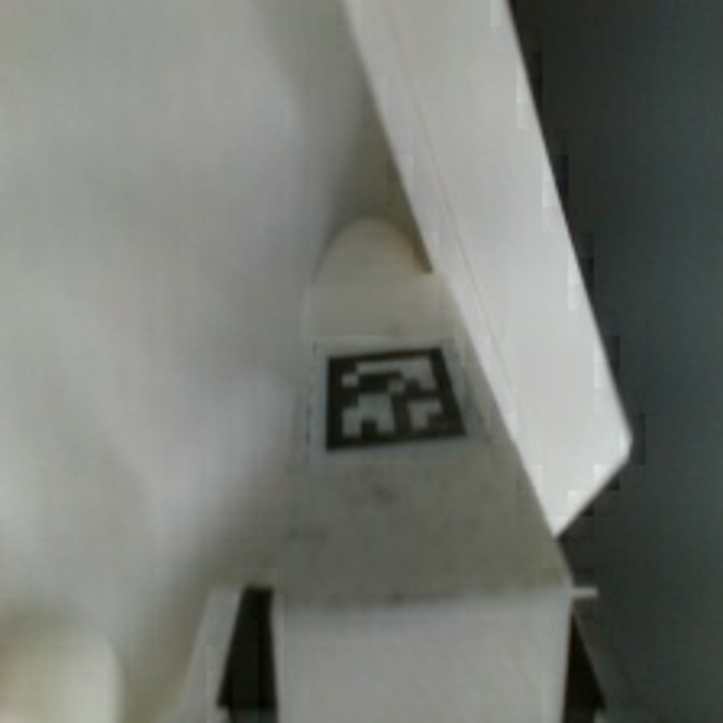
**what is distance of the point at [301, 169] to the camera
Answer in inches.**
about 5.2 in

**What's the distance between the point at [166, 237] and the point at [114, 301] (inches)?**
about 0.7 in

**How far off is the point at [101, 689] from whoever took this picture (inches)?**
about 6.2 in

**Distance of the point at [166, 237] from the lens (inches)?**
about 5.3 in

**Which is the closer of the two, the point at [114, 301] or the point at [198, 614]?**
the point at [114, 301]

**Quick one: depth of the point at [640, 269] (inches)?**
about 5.7 in

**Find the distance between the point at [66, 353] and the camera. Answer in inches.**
about 5.5 in

